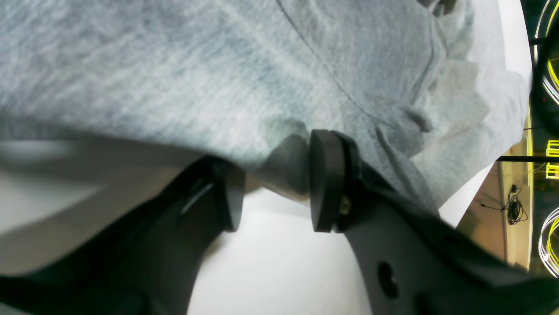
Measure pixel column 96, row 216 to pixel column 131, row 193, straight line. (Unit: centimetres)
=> 1.4 cm.
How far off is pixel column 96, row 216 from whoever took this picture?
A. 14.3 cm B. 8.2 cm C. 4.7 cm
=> B.
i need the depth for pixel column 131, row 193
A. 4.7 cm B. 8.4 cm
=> B.
